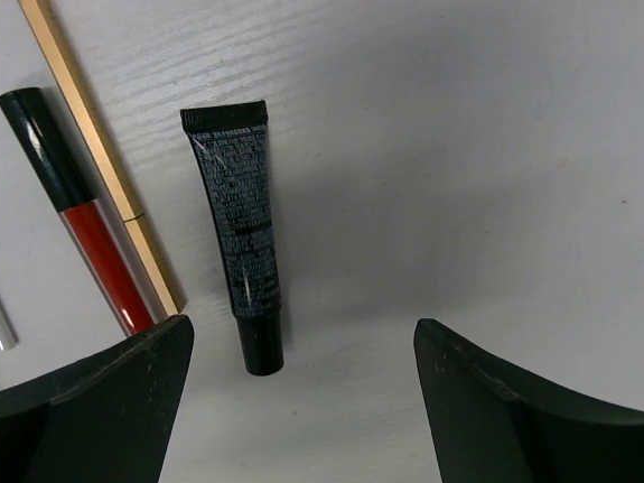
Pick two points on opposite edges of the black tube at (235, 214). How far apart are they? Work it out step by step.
Physical size: about 9.6 cm
Edges: (223, 105), (254, 375)
Size in pixels = sqrt((254 - 223)^2 + (375 - 105)^2) = 272 px
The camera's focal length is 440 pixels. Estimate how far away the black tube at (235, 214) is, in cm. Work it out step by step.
Distance = focal length * physical size / size in pixels = 440 * 9.6 / 272 = 15.5 cm
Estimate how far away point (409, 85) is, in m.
0.141
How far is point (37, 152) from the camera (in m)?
0.137
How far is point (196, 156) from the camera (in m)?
0.134
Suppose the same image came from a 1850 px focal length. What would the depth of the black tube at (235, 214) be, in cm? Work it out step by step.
Distance = focal length * physical size / size in pixels = 1850 * 9.6 / 272 = 65.3 cm
